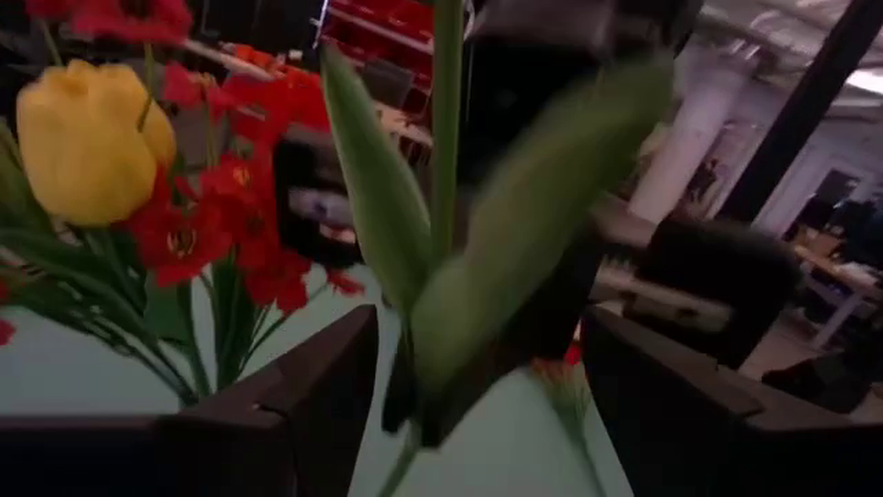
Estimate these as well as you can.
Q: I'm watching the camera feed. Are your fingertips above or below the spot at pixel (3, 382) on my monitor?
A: above
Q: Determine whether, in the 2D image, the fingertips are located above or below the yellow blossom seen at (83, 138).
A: below
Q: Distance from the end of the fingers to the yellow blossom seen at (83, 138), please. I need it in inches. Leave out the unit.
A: 5.0
